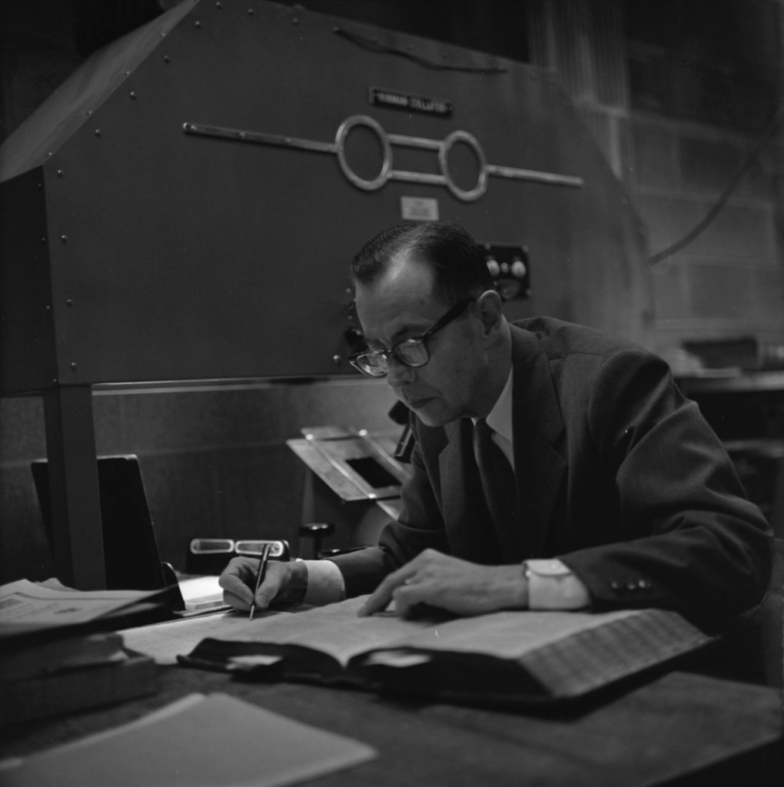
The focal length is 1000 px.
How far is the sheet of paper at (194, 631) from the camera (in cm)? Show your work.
Endpoints: (125, 647), (294, 613)
Physical size: about 19.9 cm
Size in the image = sqrt((294 - 125)^2 + (647 - 613)^2) = 172 px
Depth = focal length * physical size / size in the image = 1000 * 19.9 / 172 = 115.7 cm
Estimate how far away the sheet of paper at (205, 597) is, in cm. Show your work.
Endpoints: (182, 597), (222, 589)
Physical size: about 6.7 cm
Size in the image = sqrt((222 - 182)^2 + (597 - 589)^2) = 41 px
Depth = focal length * physical size / size in the image = 1000 * 6.7 / 41 = 163.4 cm
